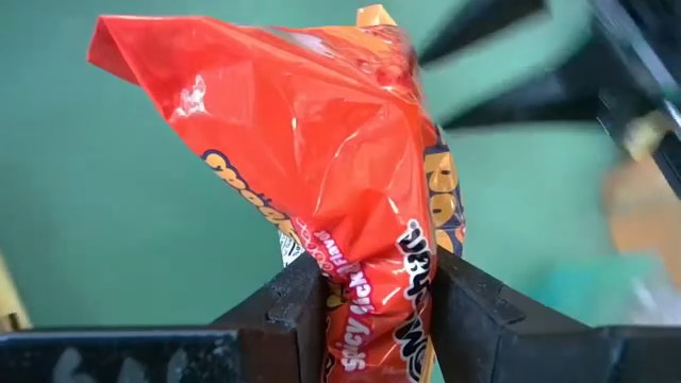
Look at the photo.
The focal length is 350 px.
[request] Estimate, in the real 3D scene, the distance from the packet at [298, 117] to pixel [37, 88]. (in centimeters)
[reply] 12.9 centimeters
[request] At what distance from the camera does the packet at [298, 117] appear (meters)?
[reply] 0.071 meters
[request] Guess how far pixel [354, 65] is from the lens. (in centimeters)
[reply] 8.6 centimeters
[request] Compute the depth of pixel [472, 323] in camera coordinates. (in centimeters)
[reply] 6.9 centimeters
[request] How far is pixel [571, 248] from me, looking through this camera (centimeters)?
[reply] 32.7 centimeters
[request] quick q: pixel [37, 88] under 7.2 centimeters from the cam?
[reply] Nope
